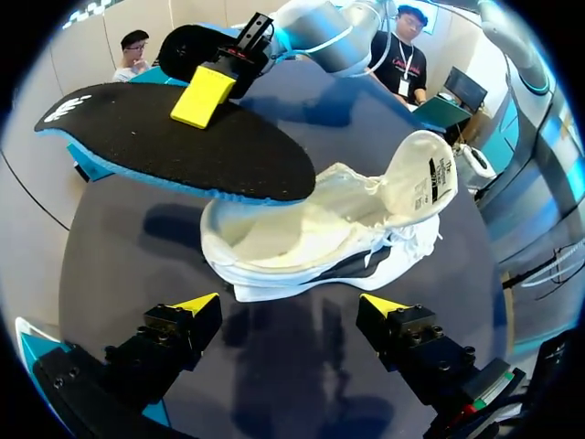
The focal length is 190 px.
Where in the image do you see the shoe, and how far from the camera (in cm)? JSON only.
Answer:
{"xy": [311, 240], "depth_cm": 21.7}

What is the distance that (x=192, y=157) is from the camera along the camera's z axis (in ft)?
0.23

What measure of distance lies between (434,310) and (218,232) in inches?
11.45

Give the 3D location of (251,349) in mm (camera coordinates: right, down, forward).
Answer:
(-44, 141, 180)

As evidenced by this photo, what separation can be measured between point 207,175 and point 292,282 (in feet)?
0.39

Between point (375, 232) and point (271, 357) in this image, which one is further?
point (271, 357)

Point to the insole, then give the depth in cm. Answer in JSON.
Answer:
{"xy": [175, 141], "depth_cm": 6.9}

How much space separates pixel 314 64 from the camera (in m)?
0.63

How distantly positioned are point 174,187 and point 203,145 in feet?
0.09

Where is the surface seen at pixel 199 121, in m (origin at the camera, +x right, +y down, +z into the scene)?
(-0.047, -0.053, 0.082)

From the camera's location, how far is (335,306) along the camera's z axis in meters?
0.21

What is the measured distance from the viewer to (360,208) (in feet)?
0.66

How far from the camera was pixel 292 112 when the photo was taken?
0.39m

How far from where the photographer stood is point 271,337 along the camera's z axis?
0.19 metres

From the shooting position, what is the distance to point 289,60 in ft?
2.12

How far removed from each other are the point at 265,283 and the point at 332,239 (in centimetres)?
10.3

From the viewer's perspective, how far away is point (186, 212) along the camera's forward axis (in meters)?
0.26

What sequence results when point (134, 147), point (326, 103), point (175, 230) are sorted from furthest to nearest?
point (326, 103)
point (175, 230)
point (134, 147)

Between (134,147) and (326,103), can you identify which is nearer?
(134,147)
